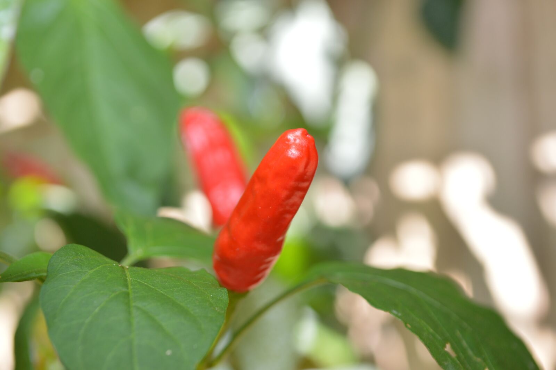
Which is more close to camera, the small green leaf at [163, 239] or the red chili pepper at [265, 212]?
red chili pepper
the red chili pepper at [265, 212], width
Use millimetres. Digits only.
11
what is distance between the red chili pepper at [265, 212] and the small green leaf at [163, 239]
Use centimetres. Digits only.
3
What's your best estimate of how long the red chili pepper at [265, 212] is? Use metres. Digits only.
0.03
